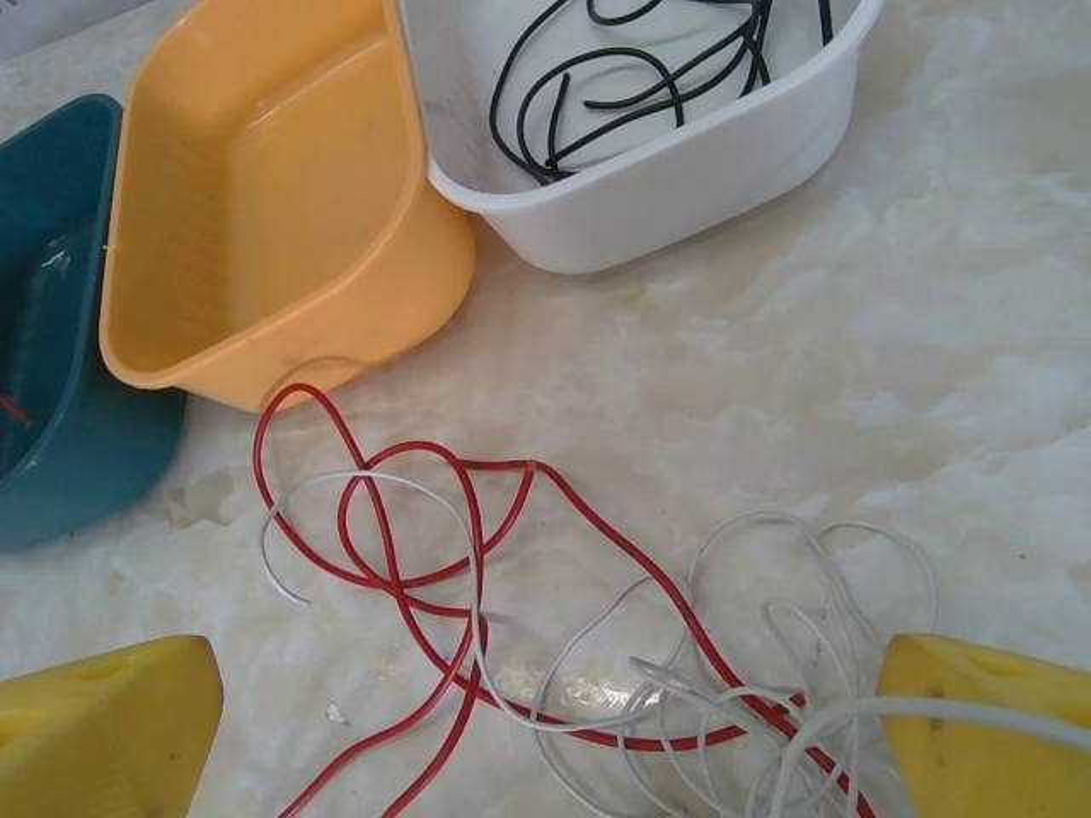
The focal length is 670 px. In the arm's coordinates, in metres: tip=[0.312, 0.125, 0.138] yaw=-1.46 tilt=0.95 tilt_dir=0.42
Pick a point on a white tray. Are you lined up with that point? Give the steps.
White tray: at (682, 188)
Spot straight below the gripper: (714, 701)
Gap right in the image ~ 0.015 m, after correcting for the viewing angle (in raw pixels, the point is left of the landing spot)
Gap up in the image ~ 0.155 m
Image right, in the arm's axes = (cos(yaw), sin(yaw)) = (cos(-1.46), sin(-1.46)) = (0.111, -0.994)
Image up, in the arm's axes = (-sin(yaw), cos(yaw)) = (0.994, 0.111)
Move = gap right * image right + gap up * image up = 0.015 * (0.111, -0.994) + 0.155 * (0.994, 0.111) = (0.156, 0.002) m
New position = tip + move = (0.312, 0.125) + (0.156, 0.002) = (0.468, 0.127) m
Distance to move = sqrt(0.156**2 + 0.002**2) = 0.156 m
Lined up (within 0.02 m)? 0.156 >= 0.02, so no
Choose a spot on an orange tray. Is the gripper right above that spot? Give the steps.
Orange tray: at (256, 188)
Spot straight below the gripper: (714, 701)
Gap right in the image ~ -0.225 m
Gap up in the image ~ 0.273 m
Image right, in the arm's axes = (cos(yaw), sin(yaw)) = (cos(-1.46), sin(-1.46)) = (0.111, -0.994)
Image up, in the arm's axes = (-sin(yaw), cos(yaw)) = (0.994, 0.111)
Move = gap right * image right + gap up * image up = -0.225 * (0.111, -0.994) + 0.273 * (0.994, 0.111) = (0.246, 0.254) m
New position = tip + move = (0.312, 0.125) + (0.246, 0.254) = (0.558, 0.379) m
Distance to move = sqrt(0.246**2 + 0.254**2) = 0.354 m
Lined up (within 0.02 m)? 0.354 >= 0.02, so no
